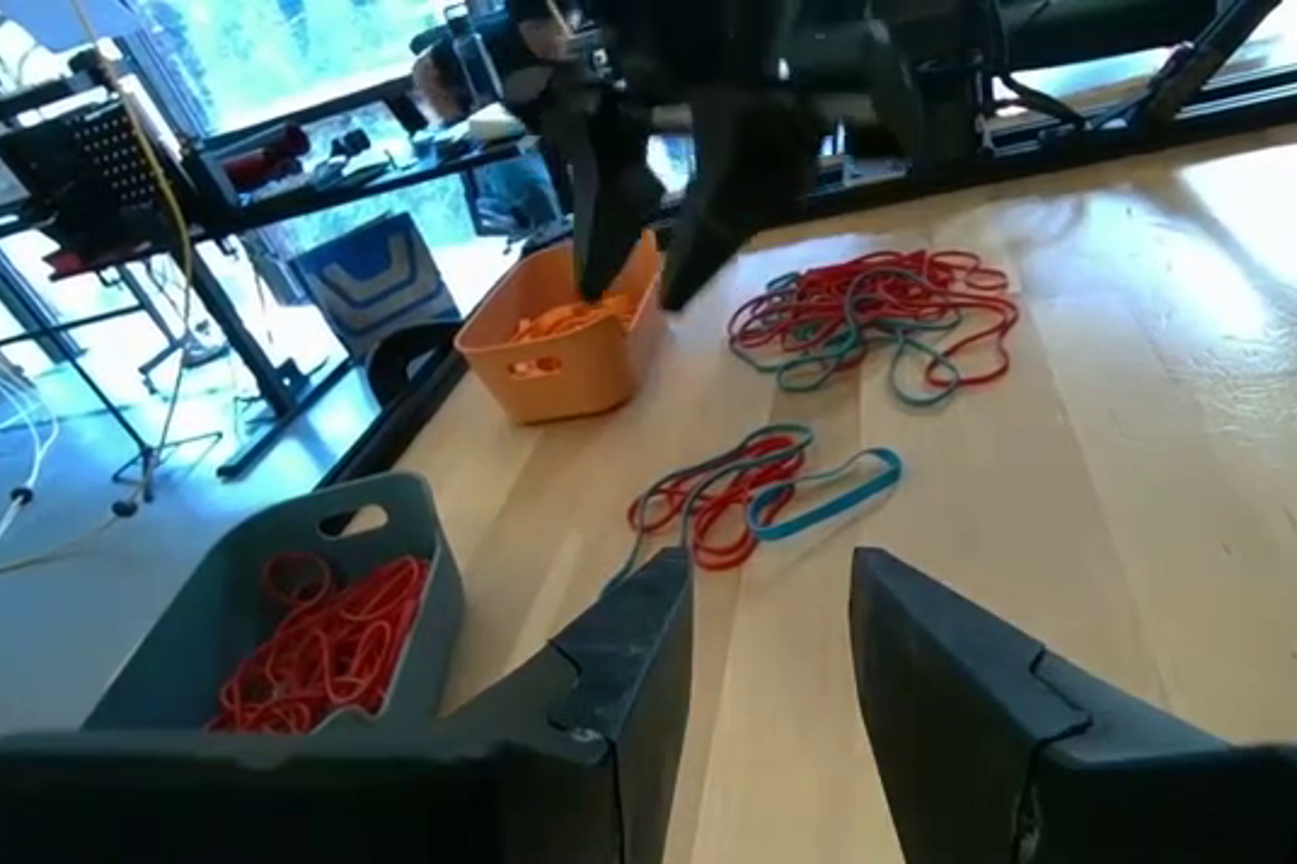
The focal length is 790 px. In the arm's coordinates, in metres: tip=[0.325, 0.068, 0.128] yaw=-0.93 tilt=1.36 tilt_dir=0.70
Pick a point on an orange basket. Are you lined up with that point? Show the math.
Orange basket: pixel (562, 344)
Where the gripper would land if lowered straight down: below the image
Gap right in the image ≈ -0.117 m
Gap up in the image ≈ 0.317 m
Image right, in the arm's axes = (cos(yaw), sin(yaw)) = (cos(-0.93), sin(-0.93)) = (0.598, -0.802)
Image up, in the arm's axes = (-sin(yaw), cos(yaw)) = (0.802, 0.598)
Move = gap right × image right + gap up × image up = -0.117 × (0.598, -0.802) + 0.317 × (0.802, 0.598) = (0.184, 0.283) m
New position = tip + move = (0.325, 0.068) + (0.184, 0.283) = (0.509, 0.351) m
Distance to move = √(0.184² + 0.283²) = 0.338 m
Lined up (within 0.02 m)? 0.338 ≥ 0.02, so no
